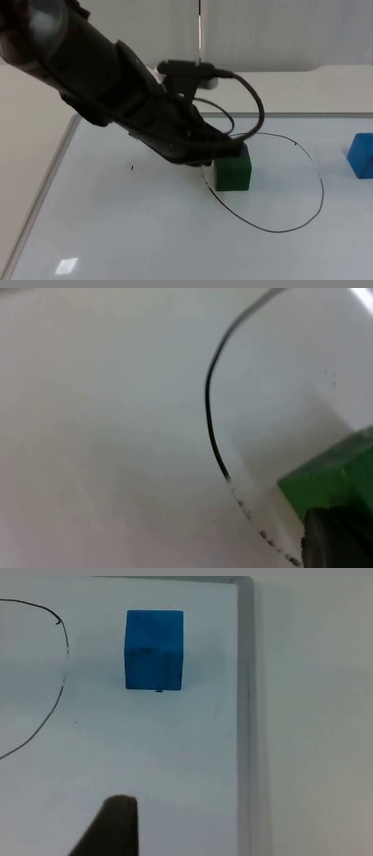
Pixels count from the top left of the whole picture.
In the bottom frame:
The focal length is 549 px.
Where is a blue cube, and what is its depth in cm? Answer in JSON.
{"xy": [153, 649], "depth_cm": 44.5}
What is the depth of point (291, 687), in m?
0.487
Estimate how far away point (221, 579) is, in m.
0.583
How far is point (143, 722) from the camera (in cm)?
46.0
